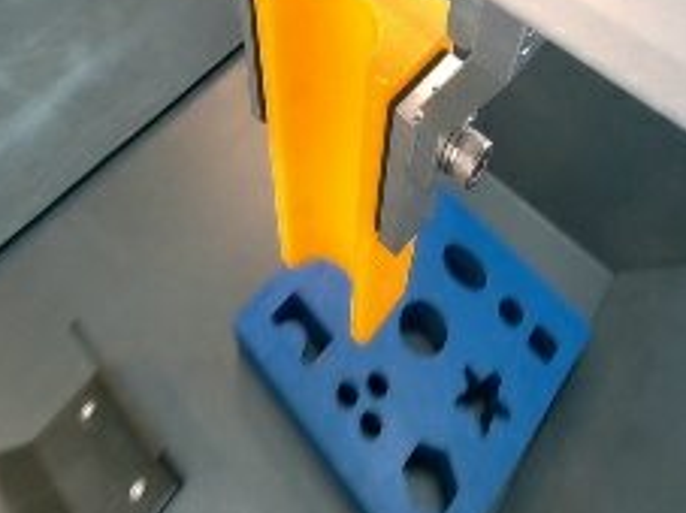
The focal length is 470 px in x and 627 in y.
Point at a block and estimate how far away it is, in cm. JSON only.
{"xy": [427, 423], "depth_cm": 38.1}
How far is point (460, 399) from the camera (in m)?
0.406
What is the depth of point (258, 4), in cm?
13.5
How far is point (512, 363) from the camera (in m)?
0.403
